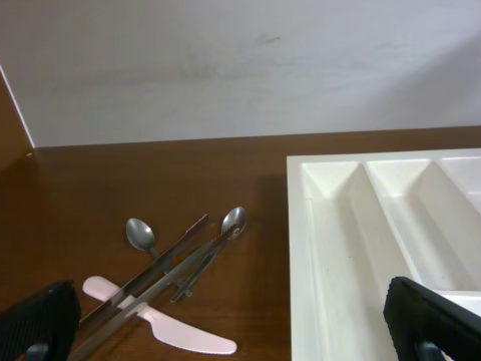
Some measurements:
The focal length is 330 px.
Give the horizontal offset in the image from the fingertips to the white plastic utensil located at 174,332. Measure in meters. Digits only. Count right as positive.
-0.050
how far in front of the tool tip is the white plastic utensil located at 174,332, along the approach
Measure in meters. Digits only.
0.118
Looking through the wrist camera, do I go up or down to face the white plastic utensil located at 174,332 head-on?
down
